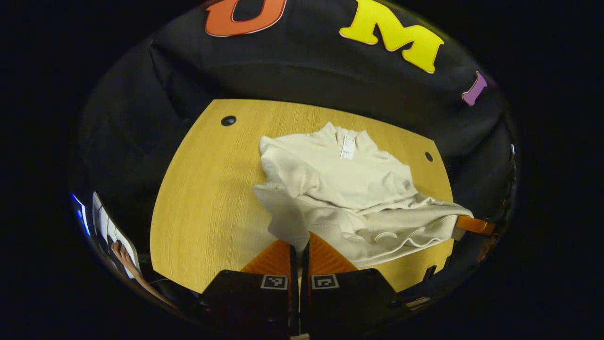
**Question:** Estimate the distance from the camera to the spot at 272,282. [cm]
**Answer:** Estimated at 6.0 cm.

**Question:** From where this photo was taken, how far away is the spot at 336,260 (cm)?
**Answer:** It's roughly 8.9 cm from the lens.

**Question:** the spot at 272,257 further from lens than the spot at 304,279
Reply YES or NO.
**Answer:** YES

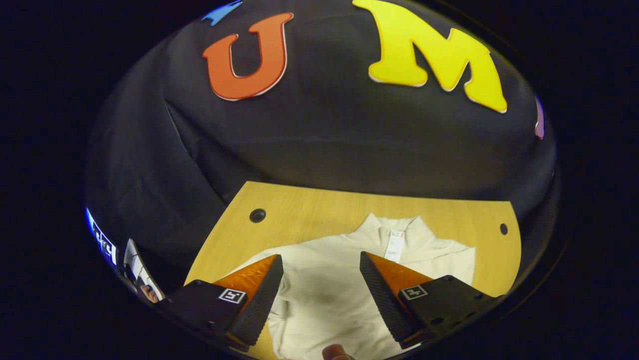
**Question:** Estimate the distance from the camera to the spot at 302,238. [cm]
**Answer:** Estimated at 39.2 cm.

**Question:** From where this photo was taken, how far away is the spot at 255,130 (cm)?
**Answer:** It's roughly 40.8 cm from the lens.

**Question:** the spot at 446,140 further from lens than the spot at 218,198
Reply YES or NO.
**Answer:** NO

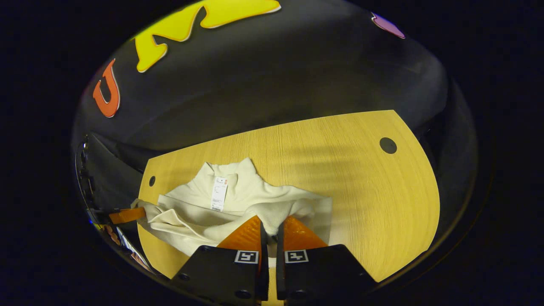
**Question:** Estimate the distance from the camera to the spot at 323,192. [cm]
**Answer:** Estimated at 27.1 cm.

**Question:** From where this photo was taken, how far away is the spot at 321,77 (cm)?
**Answer:** It's roughly 26.2 cm from the lens.

**Question:** the spot at 380,203 further from lens than the spot at 327,72
Reply YES or NO.
**Answer:** NO

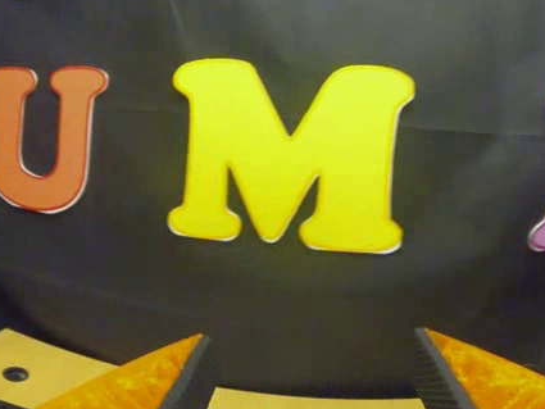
**Question:** Estimate the distance from the camera to the spot at 428,89. [cm]
**Answer:** Estimated at 56.0 cm.

**Question:** From where this photo was taken, how far away is the spot at 450,239 (cm)?
**Answer:** It's roughly 59.9 cm from the lens.

